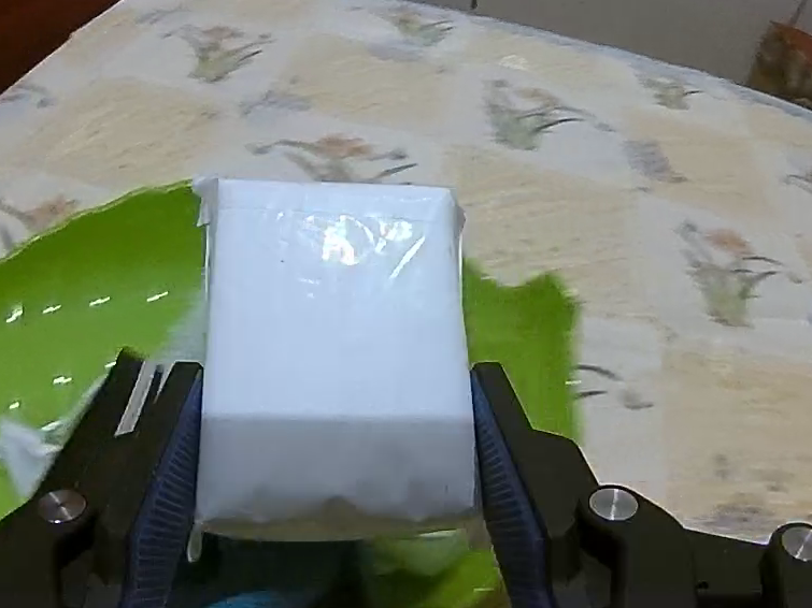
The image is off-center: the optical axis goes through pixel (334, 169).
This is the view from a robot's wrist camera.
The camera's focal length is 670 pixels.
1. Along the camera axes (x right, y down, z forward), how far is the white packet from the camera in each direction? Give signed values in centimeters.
-0.1, 2.6, 11.4
